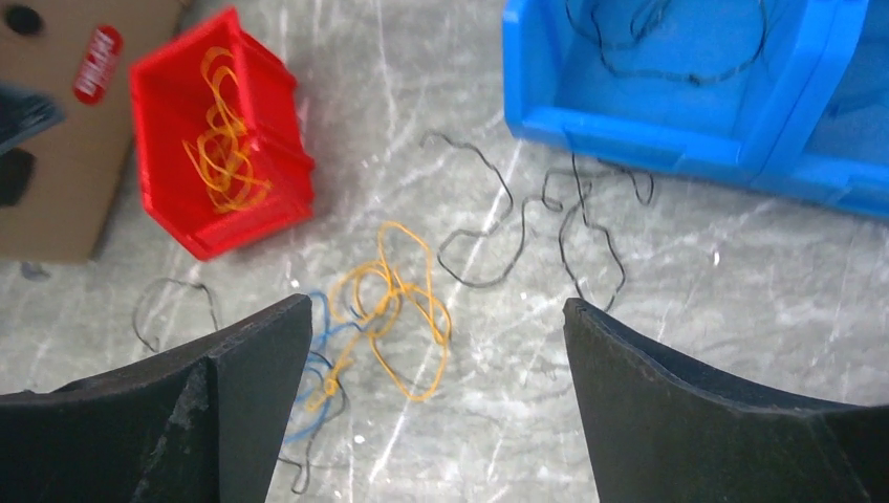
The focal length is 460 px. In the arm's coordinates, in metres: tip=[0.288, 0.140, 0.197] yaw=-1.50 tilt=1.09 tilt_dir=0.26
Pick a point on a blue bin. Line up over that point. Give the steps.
Blue bin: at (828, 161)
Spot straight below the gripper: (538, 322)
Error right in the picture ~ 0.165 m
Error up in the picture ~ 0.081 m
Picture right, in the arm's axes = (cos(yaw), sin(yaw)) = (cos(-1.50), sin(-1.50)) = (0.071, -0.997)
Picture up, in the arm's axes = (-sin(yaw), cos(yaw)) = (0.997, 0.071)
Move = error right * picture right + error up * picture up = 0.165 * (0.071, -0.997) + 0.081 * (0.997, 0.071) = (0.092, -0.159) m
Target = tip + move = (0.288, 0.140) + (0.092, -0.159) = (0.380, -0.019) m
Distance to move = sqrt(0.092**2 + (-0.159)**2) = 0.184 m
Lined up before the move (within 0.02 m)? 0.184 >= 0.02, so no
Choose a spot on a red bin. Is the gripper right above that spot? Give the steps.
Red bin: at (174, 96)
Spot straight below the gripper: (538, 322)
Error right in the picture ~ -0.322 m
Error up in the picture ~ 0.209 m
Picture right, in the arm's axes = (cos(yaw), sin(yaw)) = (cos(-1.50), sin(-1.50)) = (0.071, -0.997)
Picture up, in the arm's axes = (-sin(yaw), cos(yaw)) = (0.997, 0.071)
Move = error right * picture right + error up * picture up = -0.322 * (0.071, -0.997) + 0.209 * (0.997, 0.071) = (0.186, 0.336) m
Target = tip + move = (0.288, 0.140) + (0.186, 0.336) = (0.474, 0.476) m
Distance to move = sqrt(0.186**2 + 0.336**2) = 0.384 m
Lined up (within 0.02 m)? 0.384 >= 0.02, so no
